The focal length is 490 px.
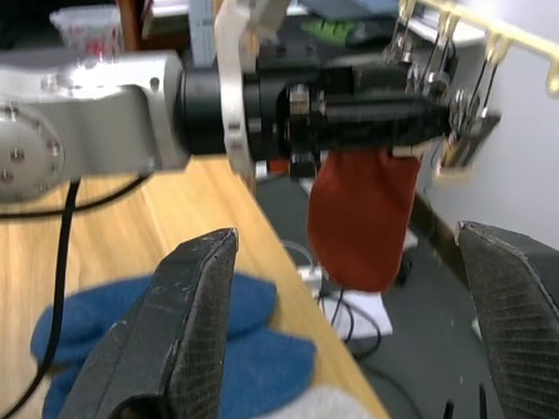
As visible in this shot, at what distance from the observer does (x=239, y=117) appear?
0.784 feet

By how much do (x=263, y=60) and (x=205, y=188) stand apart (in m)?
0.32

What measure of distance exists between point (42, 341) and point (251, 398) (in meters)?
0.16

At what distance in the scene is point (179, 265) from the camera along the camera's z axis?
84 millimetres

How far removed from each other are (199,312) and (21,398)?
0.33 meters

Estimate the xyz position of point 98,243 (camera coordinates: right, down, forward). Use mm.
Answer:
(-171, 32, 475)

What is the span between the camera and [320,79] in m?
0.24

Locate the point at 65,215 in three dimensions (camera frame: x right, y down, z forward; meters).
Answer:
(-0.132, 0.003, 0.311)

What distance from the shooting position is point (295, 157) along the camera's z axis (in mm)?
260

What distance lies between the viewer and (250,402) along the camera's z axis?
35.3 centimetres

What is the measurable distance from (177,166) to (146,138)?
0.02 metres

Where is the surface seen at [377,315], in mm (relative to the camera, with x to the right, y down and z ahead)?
(227, 244, 1132)

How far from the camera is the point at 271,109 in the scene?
24.2 centimetres

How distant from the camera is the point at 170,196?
0.54m

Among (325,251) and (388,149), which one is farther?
(325,251)

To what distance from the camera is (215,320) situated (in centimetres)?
8.6

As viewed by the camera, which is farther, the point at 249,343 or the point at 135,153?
the point at 249,343

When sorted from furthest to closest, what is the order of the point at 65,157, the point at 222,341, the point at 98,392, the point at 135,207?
the point at 135,207 → the point at 65,157 → the point at 222,341 → the point at 98,392

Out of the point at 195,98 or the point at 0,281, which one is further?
the point at 0,281

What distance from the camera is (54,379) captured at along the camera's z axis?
0.35m

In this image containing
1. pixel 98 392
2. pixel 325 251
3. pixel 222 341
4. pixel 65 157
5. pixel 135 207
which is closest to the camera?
pixel 98 392

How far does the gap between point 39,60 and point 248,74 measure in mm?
99
